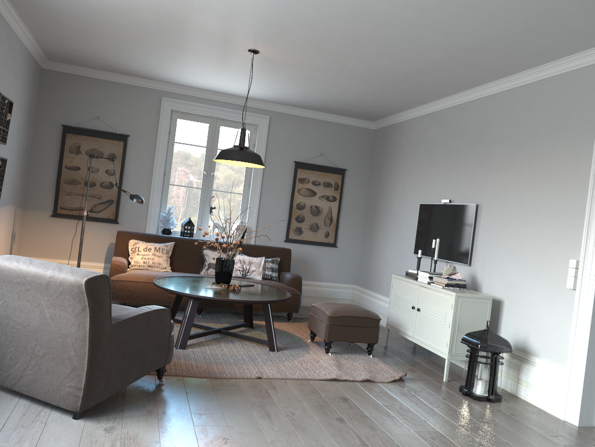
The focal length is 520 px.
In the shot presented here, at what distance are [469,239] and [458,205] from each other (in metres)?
0.42

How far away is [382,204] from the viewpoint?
23.1 ft

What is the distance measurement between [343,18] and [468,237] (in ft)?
8.10

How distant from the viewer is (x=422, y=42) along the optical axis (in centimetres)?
413

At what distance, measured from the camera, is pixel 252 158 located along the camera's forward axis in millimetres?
4714

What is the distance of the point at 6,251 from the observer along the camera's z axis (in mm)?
5606

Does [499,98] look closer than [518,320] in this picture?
No

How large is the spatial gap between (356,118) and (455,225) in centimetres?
267

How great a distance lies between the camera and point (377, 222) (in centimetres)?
711

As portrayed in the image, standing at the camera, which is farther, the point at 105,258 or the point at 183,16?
the point at 105,258

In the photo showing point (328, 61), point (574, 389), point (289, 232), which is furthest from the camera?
point (289, 232)

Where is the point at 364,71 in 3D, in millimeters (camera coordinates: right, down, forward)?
(659, -1466, 5105)

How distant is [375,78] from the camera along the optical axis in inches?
208

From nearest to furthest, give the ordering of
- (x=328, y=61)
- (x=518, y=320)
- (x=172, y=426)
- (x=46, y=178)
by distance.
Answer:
(x=172, y=426)
(x=518, y=320)
(x=328, y=61)
(x=46, y=178)

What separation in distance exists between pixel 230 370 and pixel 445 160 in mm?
3301

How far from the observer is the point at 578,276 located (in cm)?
376

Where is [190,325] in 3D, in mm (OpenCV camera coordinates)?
(-906, 895, 4380)

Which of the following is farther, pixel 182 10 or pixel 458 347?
pixel 458 347

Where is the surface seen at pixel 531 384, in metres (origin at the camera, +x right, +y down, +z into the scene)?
(1.85, 1.30, 4.08)

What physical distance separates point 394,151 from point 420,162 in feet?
2.43

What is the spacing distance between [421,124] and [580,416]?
3.70m

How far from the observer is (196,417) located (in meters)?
2.99

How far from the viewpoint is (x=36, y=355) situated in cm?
290
